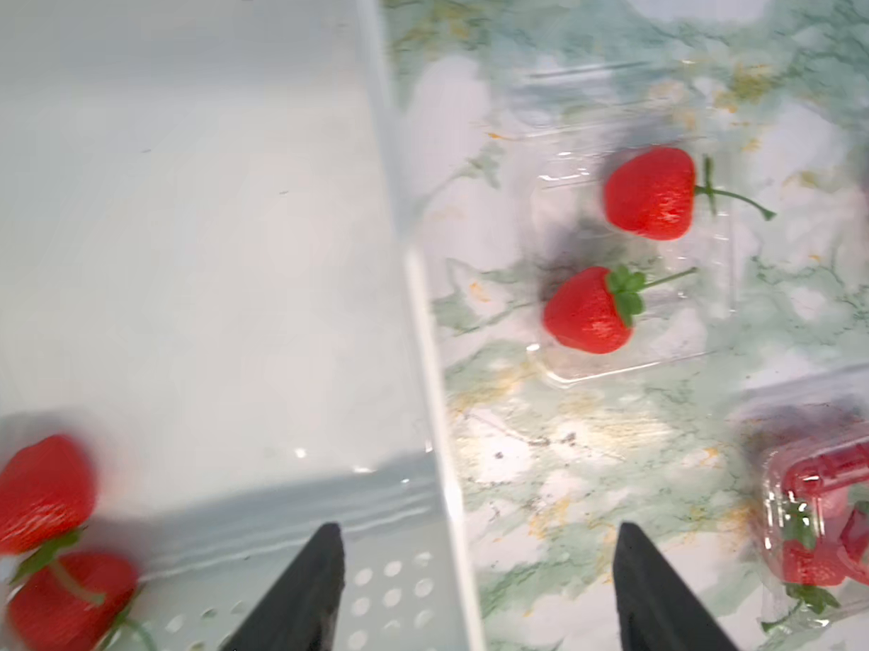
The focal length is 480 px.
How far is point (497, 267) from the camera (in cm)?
24.4
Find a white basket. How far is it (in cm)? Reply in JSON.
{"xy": [79, 209], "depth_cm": 20.9}
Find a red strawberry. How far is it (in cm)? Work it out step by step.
Location: (42, 495)
Opposite edges: (13, 456), (52, 537)
Size in the image = √((52 - 13)² + (537 - 456)²) = 90 px
Actual size ≈ 3.8 cm
Distance = focal length · actual size / size in the image = 480 · 3.8 / 90 = 20.3 cm
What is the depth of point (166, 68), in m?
0.207
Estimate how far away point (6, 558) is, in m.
0.220
